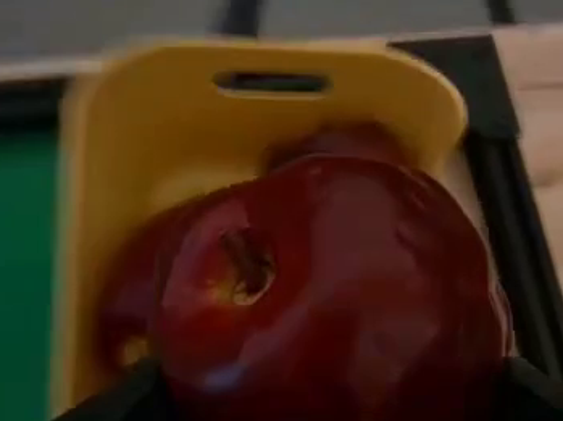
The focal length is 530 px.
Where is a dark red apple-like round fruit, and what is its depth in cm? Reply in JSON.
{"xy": [326, 333], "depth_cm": 8.0}
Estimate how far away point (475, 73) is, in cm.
27.4
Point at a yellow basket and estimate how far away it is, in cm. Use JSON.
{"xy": [170, 134], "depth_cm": 23.0}
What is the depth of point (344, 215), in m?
0.087
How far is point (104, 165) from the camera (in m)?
0.199
